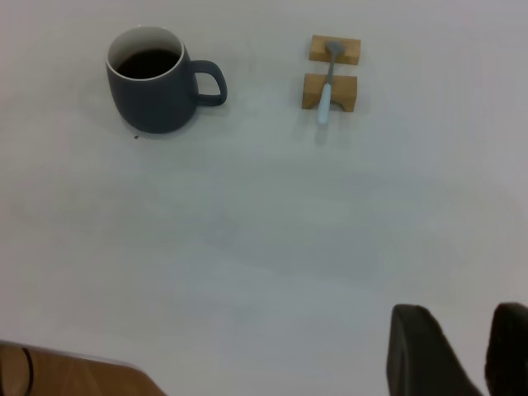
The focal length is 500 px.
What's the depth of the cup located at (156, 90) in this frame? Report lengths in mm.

511 millimetres

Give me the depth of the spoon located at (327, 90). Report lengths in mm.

547 millimetres

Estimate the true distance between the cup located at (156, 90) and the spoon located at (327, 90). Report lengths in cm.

18.3 centimetres

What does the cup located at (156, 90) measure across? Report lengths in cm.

9.5 centimetres

